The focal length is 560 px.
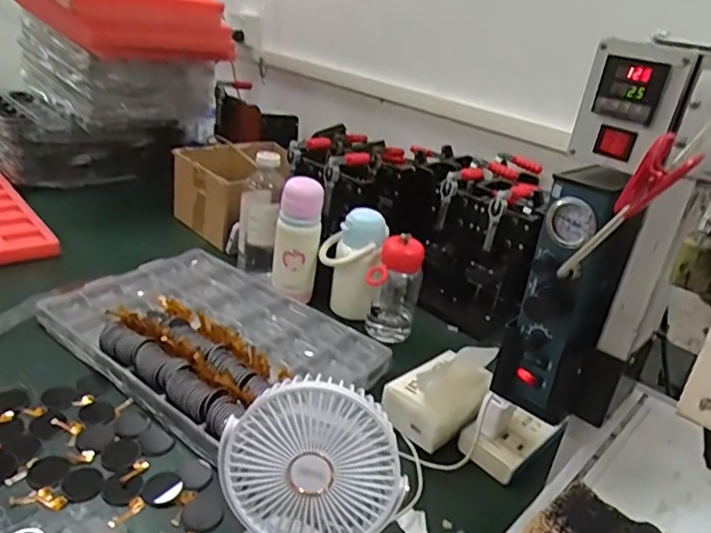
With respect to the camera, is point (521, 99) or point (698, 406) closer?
point (698, 406)

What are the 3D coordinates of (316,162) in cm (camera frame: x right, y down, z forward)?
(-7.7, -20.3, 109.8)

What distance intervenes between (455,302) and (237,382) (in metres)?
0.47

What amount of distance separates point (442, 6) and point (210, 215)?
77.2 centimetres

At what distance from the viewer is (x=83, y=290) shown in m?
0.92

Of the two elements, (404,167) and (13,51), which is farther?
(13,51)

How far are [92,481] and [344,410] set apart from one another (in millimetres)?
328

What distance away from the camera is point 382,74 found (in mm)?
1469

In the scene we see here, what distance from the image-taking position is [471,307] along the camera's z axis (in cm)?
104.2

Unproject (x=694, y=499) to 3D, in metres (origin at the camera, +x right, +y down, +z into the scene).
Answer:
(0.295, 0.203, 0.489)

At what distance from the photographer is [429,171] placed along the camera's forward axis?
1167 millimetres

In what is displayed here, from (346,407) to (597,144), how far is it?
316 millimetres

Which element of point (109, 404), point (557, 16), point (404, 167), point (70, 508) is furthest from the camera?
point (557, 16)

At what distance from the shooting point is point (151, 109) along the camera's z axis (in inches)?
54.63

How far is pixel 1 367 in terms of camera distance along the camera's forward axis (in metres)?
0.84

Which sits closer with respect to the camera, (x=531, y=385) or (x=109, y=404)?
(x=531, y=385)

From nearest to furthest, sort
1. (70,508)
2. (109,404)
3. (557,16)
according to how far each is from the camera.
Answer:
(70,508)
(109,404)
(557,16)

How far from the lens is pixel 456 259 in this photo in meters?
1.04

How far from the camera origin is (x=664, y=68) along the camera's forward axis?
0.44 meters

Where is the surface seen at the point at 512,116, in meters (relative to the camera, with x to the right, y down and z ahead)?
(0.414, -0.396, 1.476)

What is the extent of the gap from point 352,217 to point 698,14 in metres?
0.61

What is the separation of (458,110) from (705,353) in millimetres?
1280

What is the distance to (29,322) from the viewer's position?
0.85 m
